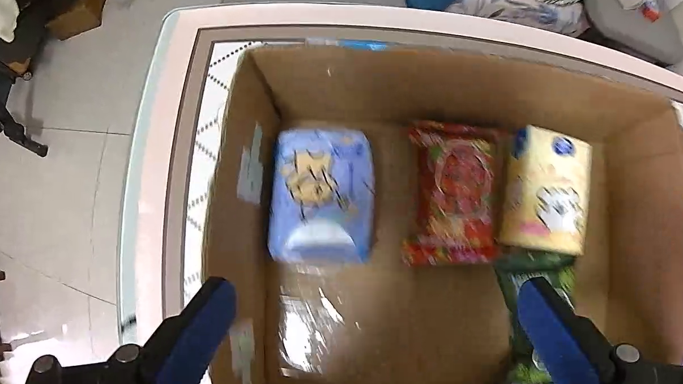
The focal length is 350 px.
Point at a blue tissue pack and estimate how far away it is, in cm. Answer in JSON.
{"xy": [323, 187], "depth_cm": 24.1}
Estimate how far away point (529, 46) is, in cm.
31.7
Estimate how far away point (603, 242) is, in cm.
28.2
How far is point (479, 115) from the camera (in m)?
0.259
